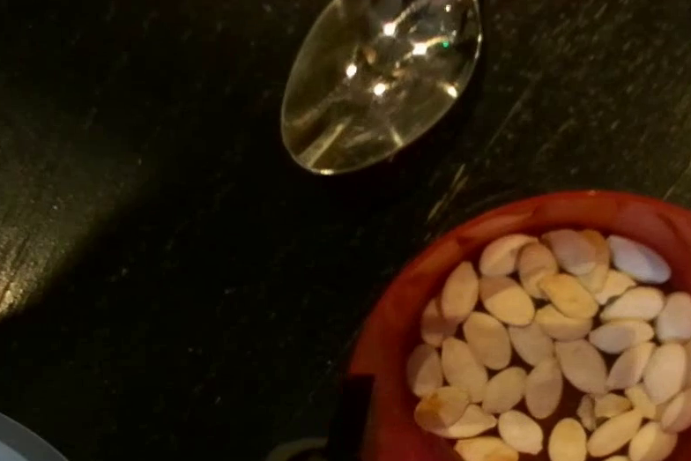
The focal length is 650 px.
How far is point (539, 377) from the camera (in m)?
0.196
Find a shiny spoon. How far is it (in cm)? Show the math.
Pixel: (386, 59)
Edges: (286, 86), (465, 86)
Span in the image = 465 − 286 = 179 px
Real span ≈ 4.7 cm
Depth = focal length × real span / span in the image = 650 × 4.7 / 179 = 17.1 cm
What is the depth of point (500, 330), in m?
0.193
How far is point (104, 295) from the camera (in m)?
0.210
